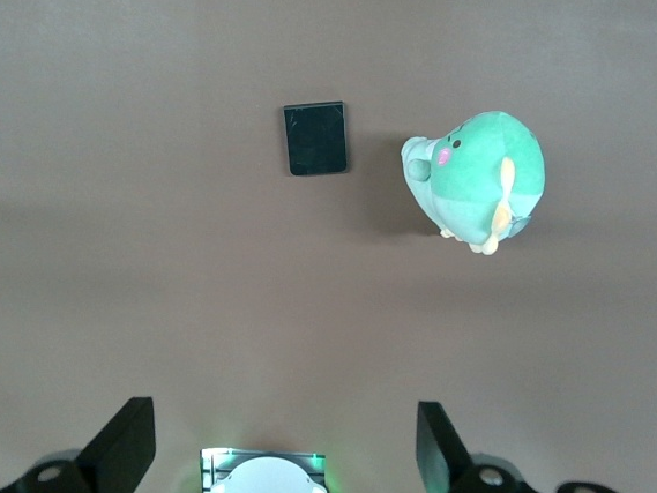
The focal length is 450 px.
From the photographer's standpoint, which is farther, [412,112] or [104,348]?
[104,348]

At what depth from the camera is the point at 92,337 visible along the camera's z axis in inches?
24.92

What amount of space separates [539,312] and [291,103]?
44.5 centimetres

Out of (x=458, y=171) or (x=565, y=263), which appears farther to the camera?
(x=565, y=263)

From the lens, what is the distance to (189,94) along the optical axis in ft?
1.76

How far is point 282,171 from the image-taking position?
1.863ft

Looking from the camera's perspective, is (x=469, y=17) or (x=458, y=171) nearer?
(x=458, y=171)

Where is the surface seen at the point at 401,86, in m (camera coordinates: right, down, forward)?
(0.087, -0.193, 0.540)

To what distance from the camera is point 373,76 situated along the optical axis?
53.6cm

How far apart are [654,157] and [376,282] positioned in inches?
15.20

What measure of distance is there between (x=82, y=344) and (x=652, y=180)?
810 millimetres

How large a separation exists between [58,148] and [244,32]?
0.28 m

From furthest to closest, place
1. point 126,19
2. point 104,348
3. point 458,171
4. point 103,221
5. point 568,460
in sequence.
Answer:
point 568,460, point 104,348, point 103,221, point 126,19, point 458,171

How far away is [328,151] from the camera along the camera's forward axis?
557 mm

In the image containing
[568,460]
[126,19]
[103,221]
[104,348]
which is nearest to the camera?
[126,19]

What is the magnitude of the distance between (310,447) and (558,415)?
1.272 feet

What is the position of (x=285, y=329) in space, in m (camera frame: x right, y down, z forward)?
(-0.061, 0.119, 0.636)

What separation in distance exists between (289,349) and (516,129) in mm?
422

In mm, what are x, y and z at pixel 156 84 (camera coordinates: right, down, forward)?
(-207, -195, 532)

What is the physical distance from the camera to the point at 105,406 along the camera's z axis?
669mm

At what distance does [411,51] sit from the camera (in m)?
0.53

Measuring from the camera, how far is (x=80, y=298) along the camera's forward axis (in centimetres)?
61.4

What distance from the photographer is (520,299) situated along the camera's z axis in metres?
0.63
